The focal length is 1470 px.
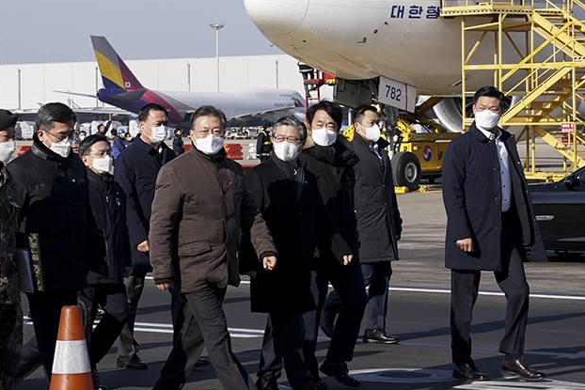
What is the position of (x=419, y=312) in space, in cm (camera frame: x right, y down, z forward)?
(121, 111, 1394)

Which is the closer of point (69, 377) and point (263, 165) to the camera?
point (69, 377)

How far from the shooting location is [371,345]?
466 inches

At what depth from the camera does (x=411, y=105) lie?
92.5 feet

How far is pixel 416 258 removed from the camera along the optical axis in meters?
19.2

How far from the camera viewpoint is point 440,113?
32002 millimetres

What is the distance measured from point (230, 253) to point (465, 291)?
6.89 ft

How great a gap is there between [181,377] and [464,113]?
1960cm

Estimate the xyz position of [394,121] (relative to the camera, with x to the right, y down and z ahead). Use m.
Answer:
(2.05, -1.47, 29.45)

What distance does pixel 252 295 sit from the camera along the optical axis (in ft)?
30.1

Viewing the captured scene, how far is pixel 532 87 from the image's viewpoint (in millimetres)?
27781

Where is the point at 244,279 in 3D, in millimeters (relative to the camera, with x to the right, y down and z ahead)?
(-570, 996, 17400)

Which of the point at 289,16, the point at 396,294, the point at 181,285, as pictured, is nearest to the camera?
the point at 181,285

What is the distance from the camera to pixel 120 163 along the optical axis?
37.0ft

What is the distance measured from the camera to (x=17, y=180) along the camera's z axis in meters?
8.53

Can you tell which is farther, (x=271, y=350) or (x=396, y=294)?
(x=396, y=294)

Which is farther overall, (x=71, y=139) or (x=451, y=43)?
(x=451, y=43)

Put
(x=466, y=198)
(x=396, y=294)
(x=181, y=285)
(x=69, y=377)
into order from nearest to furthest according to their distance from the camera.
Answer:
(x=69, y=377), (x=181, y=285), (x=466, y=198), (x=396, y=294)

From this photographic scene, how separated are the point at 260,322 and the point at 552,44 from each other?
52.2 ft

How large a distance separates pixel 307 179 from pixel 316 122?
0.69 m

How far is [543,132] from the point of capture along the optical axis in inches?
1083

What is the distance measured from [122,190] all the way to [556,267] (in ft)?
26.8

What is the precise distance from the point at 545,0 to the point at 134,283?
1759 centimetres
